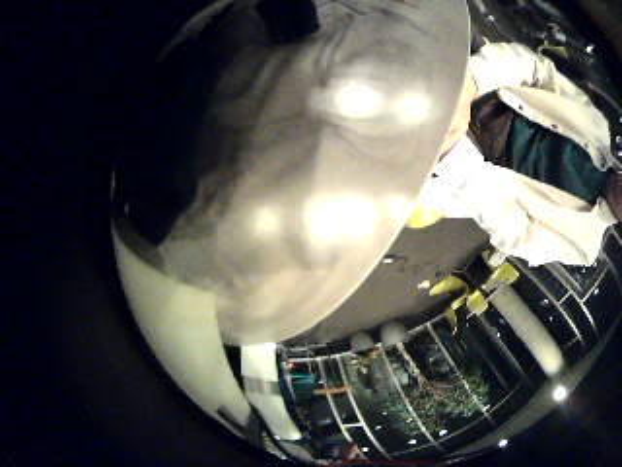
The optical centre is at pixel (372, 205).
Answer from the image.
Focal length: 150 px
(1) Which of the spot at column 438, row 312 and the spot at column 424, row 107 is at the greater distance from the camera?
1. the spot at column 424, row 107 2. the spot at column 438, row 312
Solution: 2.
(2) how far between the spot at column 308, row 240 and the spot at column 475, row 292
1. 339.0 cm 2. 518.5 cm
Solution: 1.
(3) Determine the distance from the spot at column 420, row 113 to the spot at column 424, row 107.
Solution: 0.4 cm
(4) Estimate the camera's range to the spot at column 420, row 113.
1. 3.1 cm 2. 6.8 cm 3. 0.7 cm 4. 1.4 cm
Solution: 2.
